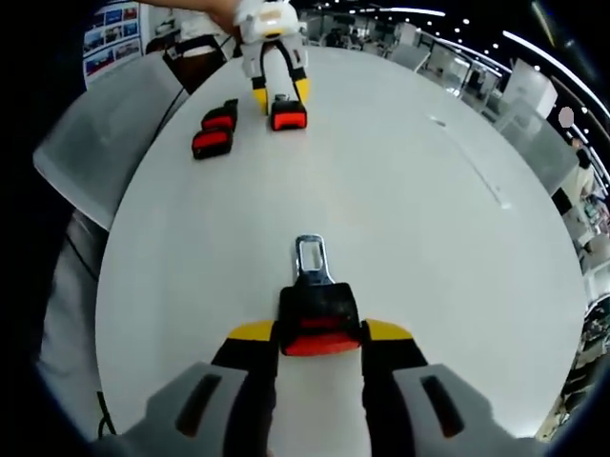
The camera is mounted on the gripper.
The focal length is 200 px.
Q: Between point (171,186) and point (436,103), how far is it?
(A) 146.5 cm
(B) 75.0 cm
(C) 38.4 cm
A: (B) 75.0 cm
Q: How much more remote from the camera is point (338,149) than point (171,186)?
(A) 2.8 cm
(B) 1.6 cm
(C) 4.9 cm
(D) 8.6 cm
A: (C) 4.9 cm
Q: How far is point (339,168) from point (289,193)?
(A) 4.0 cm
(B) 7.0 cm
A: (B) 7.0 cm
